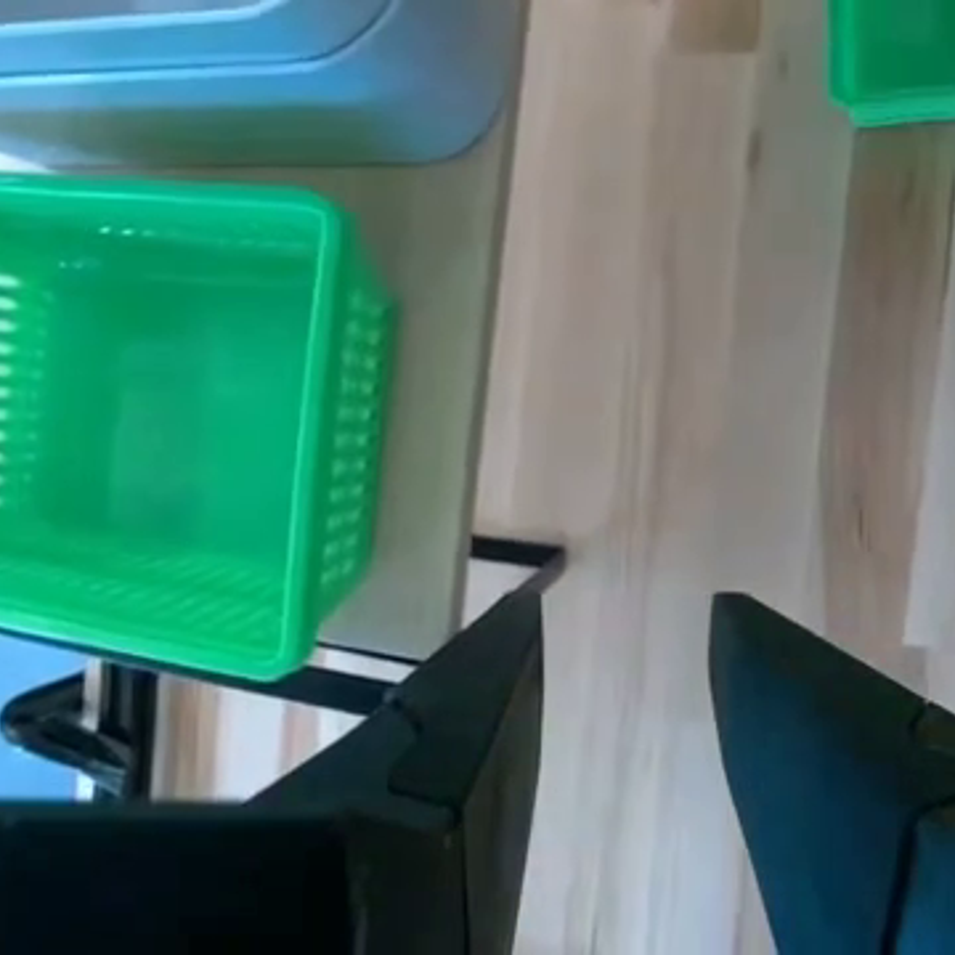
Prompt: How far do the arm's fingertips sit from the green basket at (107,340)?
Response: 23.8 centimeters

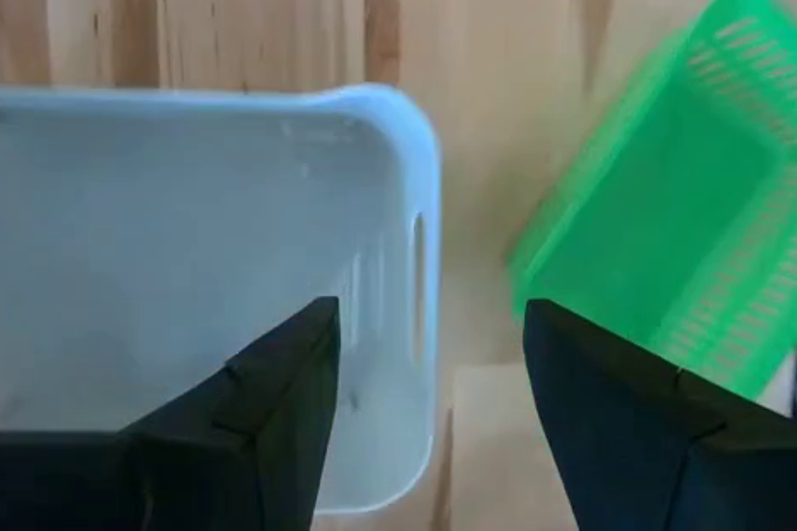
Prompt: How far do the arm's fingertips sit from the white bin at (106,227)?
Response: 19.0 centimeters

